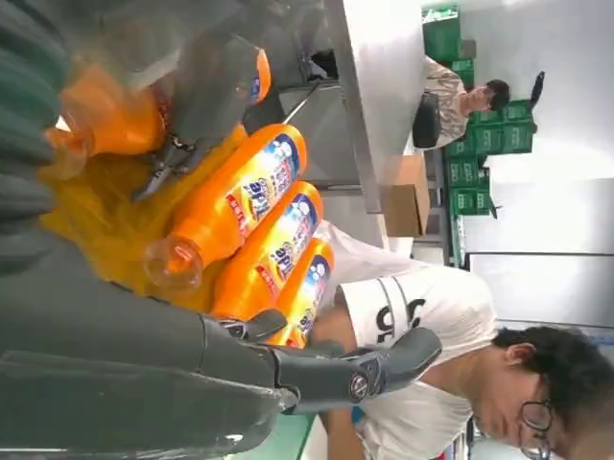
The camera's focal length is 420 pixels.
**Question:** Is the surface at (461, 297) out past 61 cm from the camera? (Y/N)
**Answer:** Y.

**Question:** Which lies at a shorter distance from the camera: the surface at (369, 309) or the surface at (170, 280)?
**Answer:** The surface at (170, 280).

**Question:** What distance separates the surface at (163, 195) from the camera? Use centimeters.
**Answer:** 44.8 cm.

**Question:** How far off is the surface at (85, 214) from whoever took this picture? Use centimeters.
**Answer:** 36.9 cm.

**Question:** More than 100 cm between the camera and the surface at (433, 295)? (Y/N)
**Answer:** N.

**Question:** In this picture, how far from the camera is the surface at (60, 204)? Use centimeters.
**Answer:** 35.0 cm.

